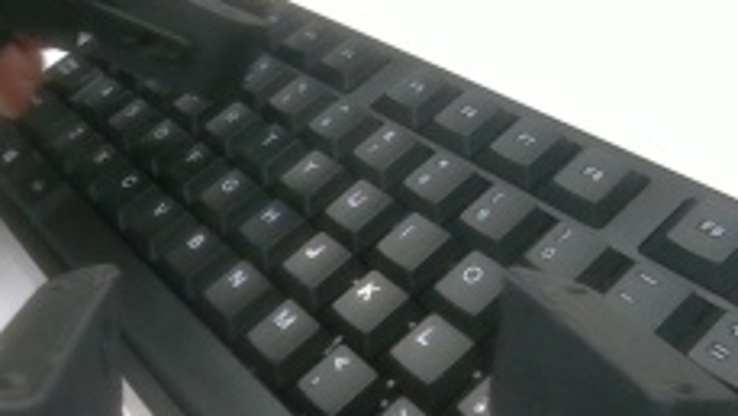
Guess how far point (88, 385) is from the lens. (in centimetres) Roughly 7.6 cm
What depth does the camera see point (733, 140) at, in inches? Roughly 8.3 in
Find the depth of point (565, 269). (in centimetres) Roughly 16.2 cm
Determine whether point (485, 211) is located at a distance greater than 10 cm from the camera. Yes
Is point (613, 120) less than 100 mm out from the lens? No
